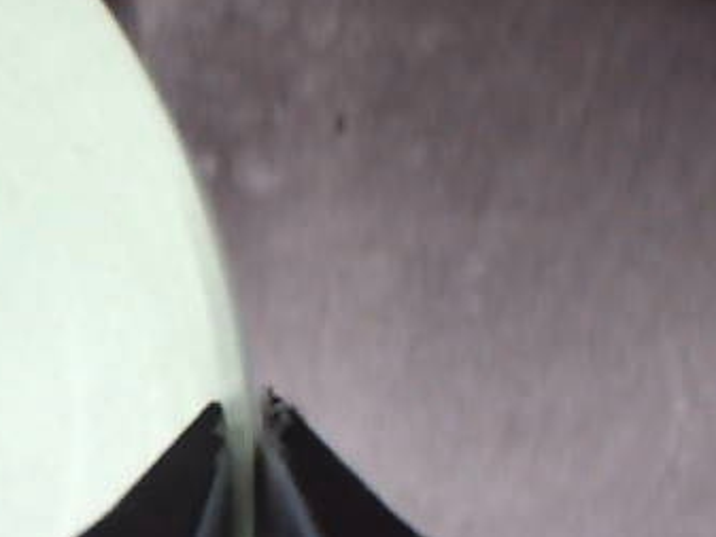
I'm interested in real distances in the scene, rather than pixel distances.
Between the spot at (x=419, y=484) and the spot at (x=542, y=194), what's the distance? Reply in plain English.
The distance is about 0.112 meters.
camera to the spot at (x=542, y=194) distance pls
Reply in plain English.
Roughly 0.333 meters from the viewpoint.
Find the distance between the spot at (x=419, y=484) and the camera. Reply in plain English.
Around 0.350 meters.
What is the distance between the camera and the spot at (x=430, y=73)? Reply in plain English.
It's 0.339 meters away.
